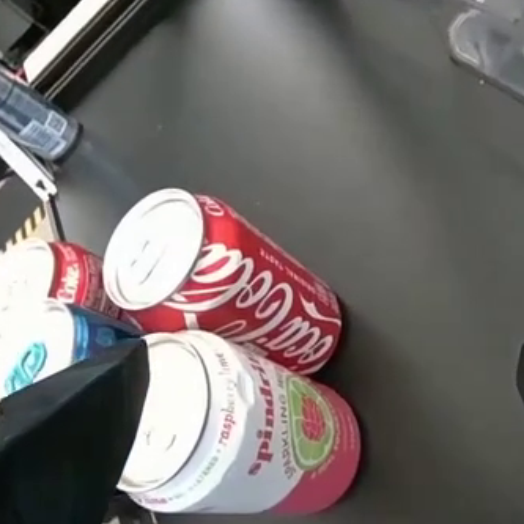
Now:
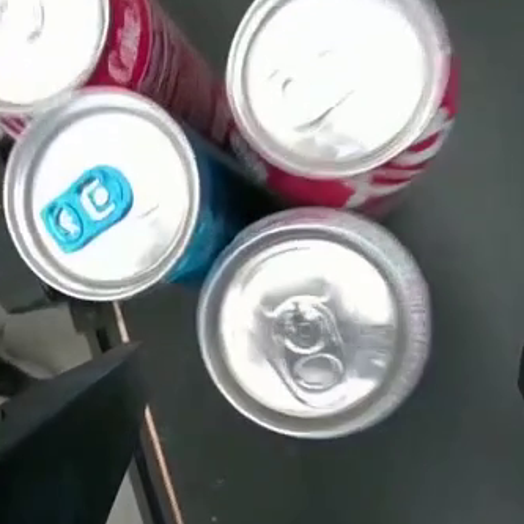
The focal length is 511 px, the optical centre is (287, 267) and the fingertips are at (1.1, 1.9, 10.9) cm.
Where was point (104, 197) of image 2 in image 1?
[33, 360]
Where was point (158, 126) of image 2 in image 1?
[61, 310]
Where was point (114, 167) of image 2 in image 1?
[40, 341]
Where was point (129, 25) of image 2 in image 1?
[70, 274]
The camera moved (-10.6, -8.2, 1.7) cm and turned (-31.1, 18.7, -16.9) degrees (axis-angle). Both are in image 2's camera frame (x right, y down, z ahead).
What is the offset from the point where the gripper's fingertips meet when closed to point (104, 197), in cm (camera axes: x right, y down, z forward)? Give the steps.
In image 1: (33, 360)
Lens distortion: small
Corrected for the turn = (33, 360) rotated by (31.1, -18.7, 16.9) degrees = (-251, -89)
Shift in x = -251 - 104 = -355 px
Pixels from centre = -251 - 287 = -538 px
Depth = (focal length * move right - pixels from centre * move ahead) / shift = (511 * (-10.6) - (-538) * 1.7) / (-355) = (-5416.6 - (-914.6)) / (-355) = -4502 / (-355) = 12.7 cm
Right of the camera = (x - centre x) * depth / focal length = (104 - 287) * 12.7 / 511 = -4.5 cm
Down from the camera = (y - centre y) * depth / focal length = (197 - 267) * 12.7 / 511 = -1.7 cm
Offset = (right, down, depth) - fingertips = (-4.5, -1.7, 12.7) - (1.1, 1.9, 10.9) = (-5.6, -3.6, 1.8) cm
Between the fingers? no
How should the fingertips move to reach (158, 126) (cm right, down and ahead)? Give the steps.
In image 1: (61, 310)
Lens distortion: small
Corrected for the turn = (61, 310) rotated by (31.1, -18.7, 16.9) degrees = (-206, -154)
Shift in x = -206 - 158 = -364 px
Pixels from centre = -206 - 287 = -493 px
Depth = (focal length * move right - pixels from centre * move ahead) / shift = (511 * (-10.6) - (-493) * 1.7) / (-364) = (-5416.6 - (-838.1)) / (-364) = -4578.5 / (-364) = 12.6 cm
Right of the camera = (x - centre x) * depth / focal length = (158 - 287) * 12.6 / 511 = -3.2 cm
Down from the camera = (y - centre y) * depth / focal length = (126 - 267) * 12.6 / 511 = -3.5 cm
Offset = (right, down, depth) - fingertips = (-3.2, -3.5, 12.6) - (1.1, 1.9, 10.9) = (-4.3, -5.4, 1.7) cm
Between the fingers? no
